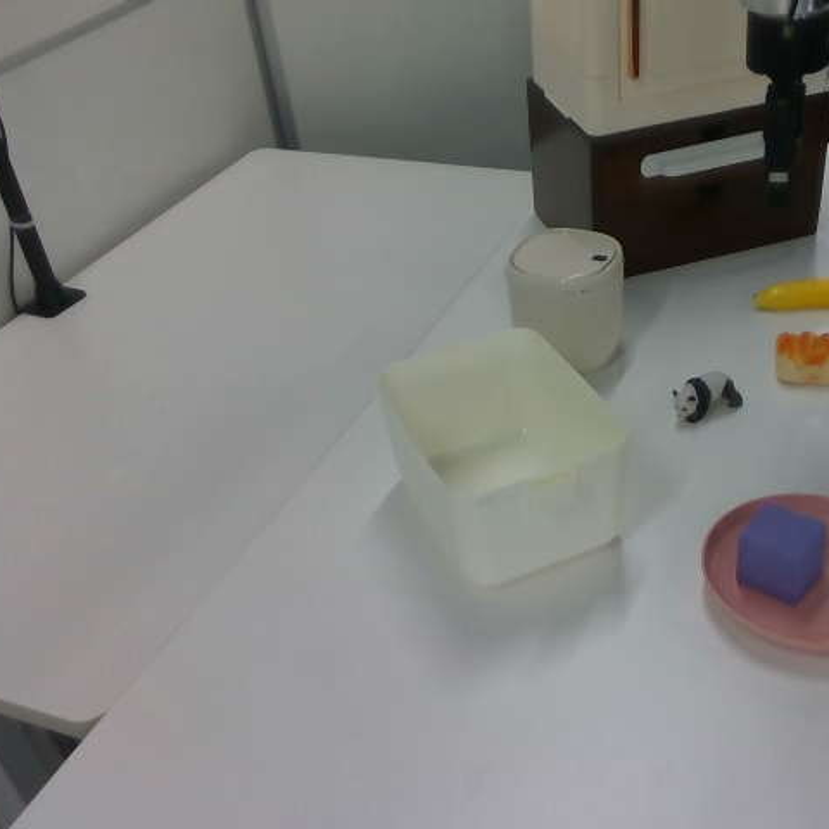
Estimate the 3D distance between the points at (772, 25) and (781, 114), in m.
0.077
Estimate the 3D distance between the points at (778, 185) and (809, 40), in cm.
12.8
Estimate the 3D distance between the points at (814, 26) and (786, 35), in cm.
2.4
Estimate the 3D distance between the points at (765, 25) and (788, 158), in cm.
11.5
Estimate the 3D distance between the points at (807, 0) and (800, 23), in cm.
3.6
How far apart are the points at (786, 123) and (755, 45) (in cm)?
7.7
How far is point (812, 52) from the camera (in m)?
0.919
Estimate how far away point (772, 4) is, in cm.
89.3
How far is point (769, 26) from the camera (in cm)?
91.1
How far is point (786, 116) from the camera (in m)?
0.927
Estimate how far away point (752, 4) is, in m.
0.908
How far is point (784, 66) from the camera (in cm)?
92.4
